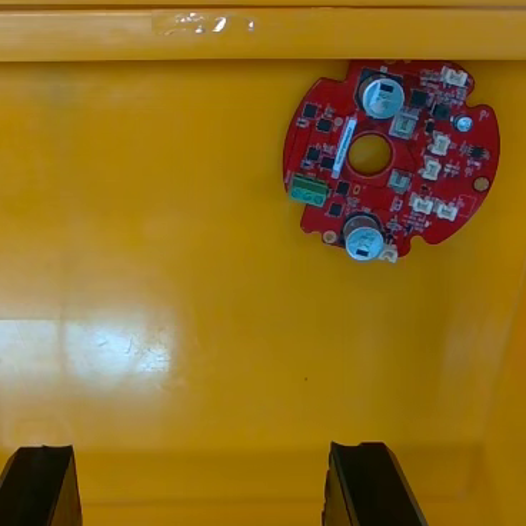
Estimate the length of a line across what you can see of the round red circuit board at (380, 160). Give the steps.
Actual size ~ 9.2 cm
Edges: (283, 160), (498, 160)
Size in pixels = 498 - 283 = 215 px
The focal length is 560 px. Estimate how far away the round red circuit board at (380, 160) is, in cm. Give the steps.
Distance = focal length * actual size / size in pixels = 560 * 9.2 / 215 = 24.0 cm
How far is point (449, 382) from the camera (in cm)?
30.6
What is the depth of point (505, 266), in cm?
27.8
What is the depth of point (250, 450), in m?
0.323
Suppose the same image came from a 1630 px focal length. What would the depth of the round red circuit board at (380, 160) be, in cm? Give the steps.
Distance = focal length * actual size / size in pixels = 1630 * 9.2 / 215 = 69.7 cm
